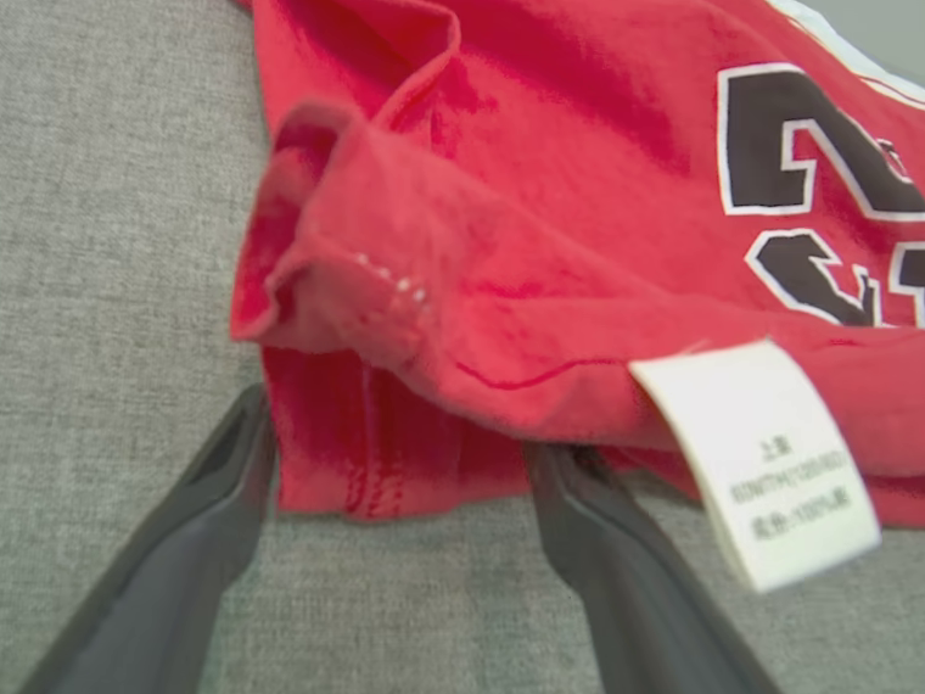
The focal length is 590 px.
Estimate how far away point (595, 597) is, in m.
0.074
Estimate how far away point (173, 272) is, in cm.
12.1
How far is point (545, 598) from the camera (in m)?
0.114
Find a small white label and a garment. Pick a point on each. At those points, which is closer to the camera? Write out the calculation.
Small white label: at (784, 493), depth ≈ 7.2 cm
Garment: at (595, 180), depth ≈ 16.9 cm
Comparison: 7.2 < 16.9
Closer to the camera: small white label
